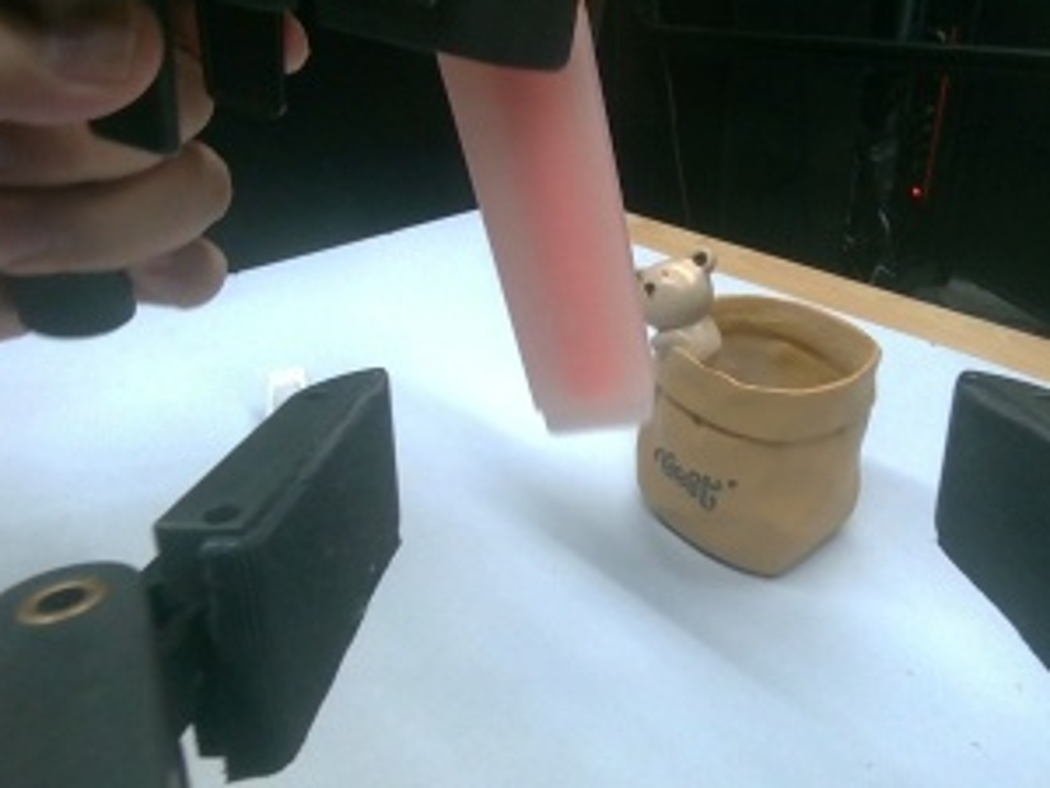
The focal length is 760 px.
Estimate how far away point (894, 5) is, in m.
1.840
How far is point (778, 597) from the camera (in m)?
0.262
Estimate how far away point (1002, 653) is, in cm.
23.9
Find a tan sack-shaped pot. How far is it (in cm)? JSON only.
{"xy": [754, 450], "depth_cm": 24.6}
